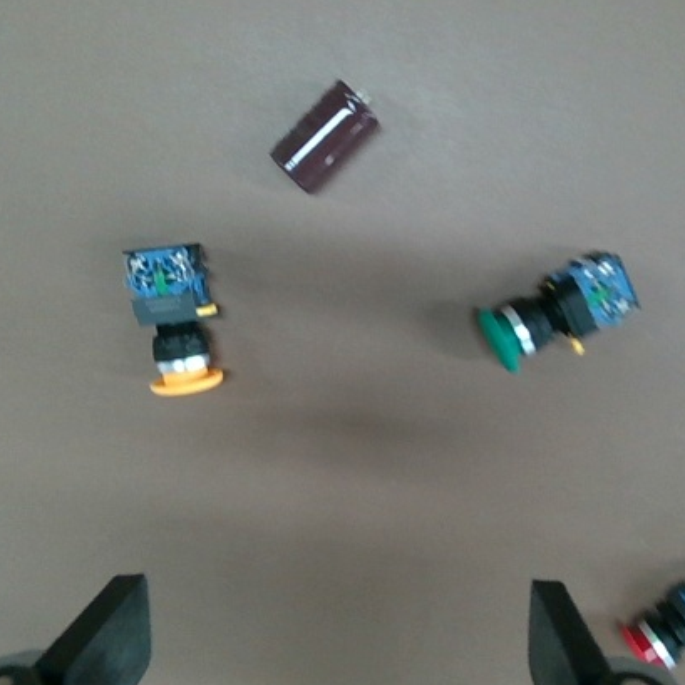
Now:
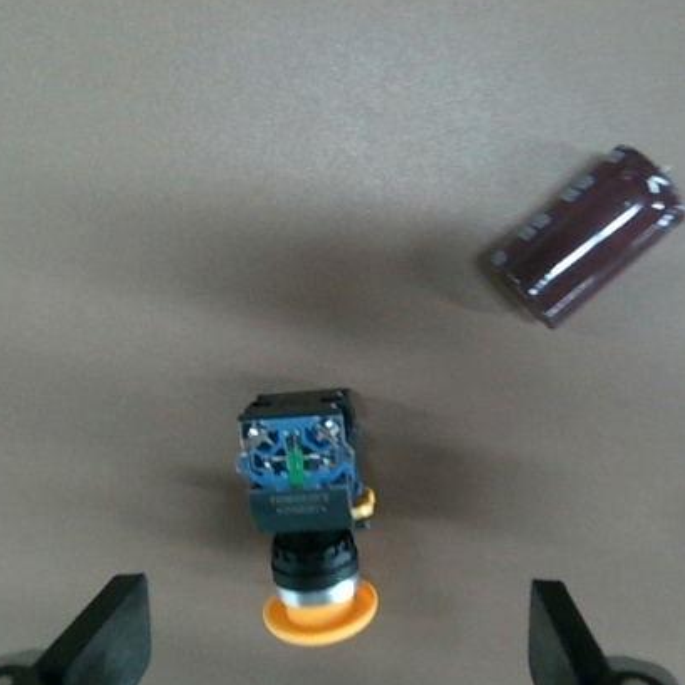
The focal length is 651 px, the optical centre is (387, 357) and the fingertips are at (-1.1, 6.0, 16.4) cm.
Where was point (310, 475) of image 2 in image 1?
[169, 287]
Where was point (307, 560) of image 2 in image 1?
[170, 340]
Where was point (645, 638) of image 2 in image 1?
[406, 407]
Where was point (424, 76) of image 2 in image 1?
[228, 44]
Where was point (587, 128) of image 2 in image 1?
[327, 71]
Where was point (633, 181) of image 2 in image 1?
[339, 99]
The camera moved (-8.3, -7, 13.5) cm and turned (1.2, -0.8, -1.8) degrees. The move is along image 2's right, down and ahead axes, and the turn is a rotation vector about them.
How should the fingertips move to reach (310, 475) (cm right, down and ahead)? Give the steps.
Match in image 1: (169, 287)
Lens distortion: small
Without the rotation = (169, 287) rotated by (-1.2, 0.8, 1.8) degrees = (182, 294)
Parallax in y = 294 − 475 = -181 px
Pixels from centre = 294 − 357 = -63 px
Depth = (focal length × move down − pixels from centre × move ahead) ÷ parallax = (651 × (-7) − (-63) × 13.5) ÷ (-181) = (-4557 − (-850.5)) ÷ (-181) = -3706.5 ÷ (-181) = 20.5 cm
Right of the camera = (x − centre x) × depth ÷ focal length = (310 − 387) × 20.5 ÷ 651 = -2.4 cm
Down from the camera = (y − centre y) × depth ÷ focal length = (475 − 357) × 20.5 ÷ 651 = 3.7 cm
Offset = (right, down, depth) − fingertips = (-2.4, 3.7, 20.5) − (-1.1, 6.0, 16.4) = (-1.3, -2.3, 4.1) cm
Would the fingertips close on that exact spot? no
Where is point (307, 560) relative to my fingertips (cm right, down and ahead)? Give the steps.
Match in image 1: (170, 340)
Lens distortion: small
Without the rotation = (170, 340) rotated by (-1.2, 0.8, 1.8) degrees = (181, 347)
Parallax in y = 347 − 560 = -213 px
Pixels from centre = 347 − 357 = -10 px
Depth = (focal length × move down − pixels from centre × move ahead) ÷ parallax = (651 × (-7) − (-10) × 13.5) ÷ (-213) = (-4557 − (-135)) ÷ (-213) = -4422 ÷ (-213) = 20.8 cm
Right of the camera = (x − centre x) × depth ÷ focal length = (307 − 387) × 20.8 ÷ 651 = -2.6 cm
Down from the camera = (y − centre y) × depth ÷ focal length = (560 − 357) × 20.8 ÷ 651 = 6.5 cm
Offset = (right, down, depth) − fingertips = (-2.6, 6.5, 20.8) − (-1.1, 6.0, 16.4) = (-1.5, 0.5, 4.4) cm
Would the fingertips close on that exact spot? no
